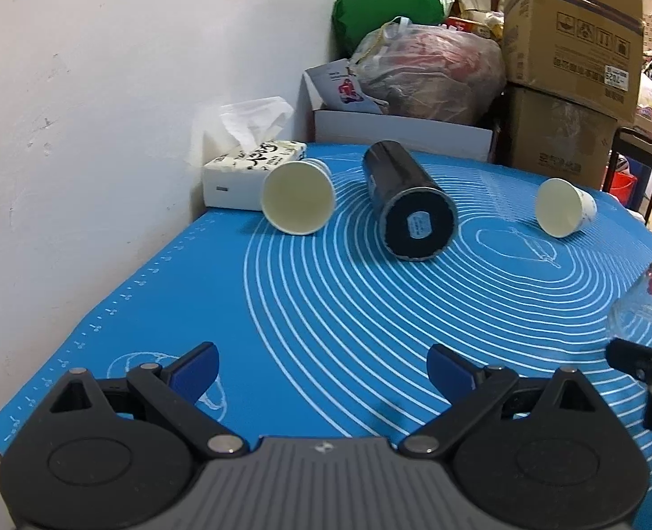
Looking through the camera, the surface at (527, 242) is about 12.2in away.
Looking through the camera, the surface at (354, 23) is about 26.1in away.
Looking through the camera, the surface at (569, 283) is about 9.8in away.
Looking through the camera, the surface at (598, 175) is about 21.1in away.
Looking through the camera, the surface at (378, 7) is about 24.1in away.
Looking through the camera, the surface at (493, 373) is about 3.6in away.
